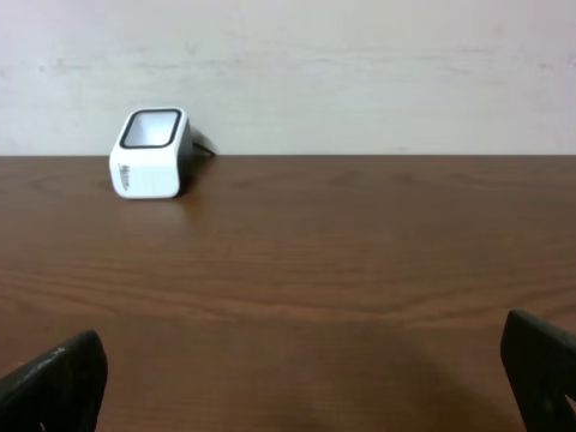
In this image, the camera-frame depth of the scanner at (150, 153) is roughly 48 cm.
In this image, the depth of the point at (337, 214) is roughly 46 cm.
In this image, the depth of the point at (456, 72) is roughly 53 cm.
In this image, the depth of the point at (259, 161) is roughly 60 cm.
